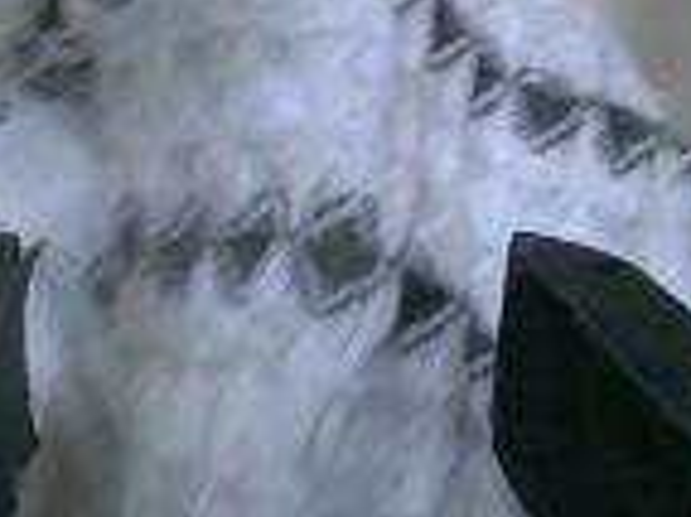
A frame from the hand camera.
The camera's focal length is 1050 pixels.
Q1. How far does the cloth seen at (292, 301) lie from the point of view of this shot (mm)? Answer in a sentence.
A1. From where the picture was taken, the cloth seen at (292, 301) is about 108 mm away.

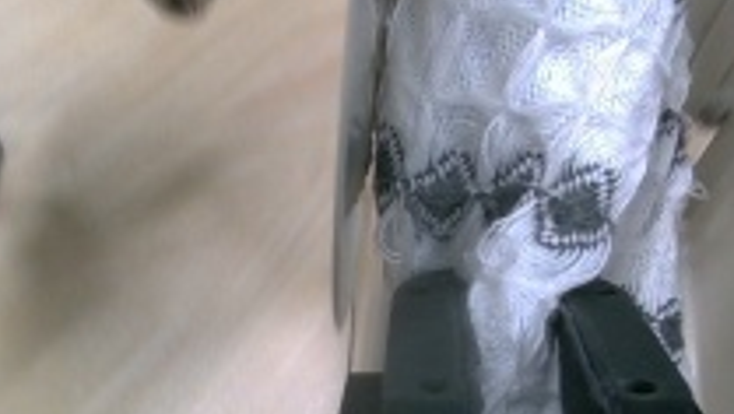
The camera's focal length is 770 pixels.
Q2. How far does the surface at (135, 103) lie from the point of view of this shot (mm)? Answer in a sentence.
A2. From where the picture was taken, the surface at (135, 103) is about 226 mm away.

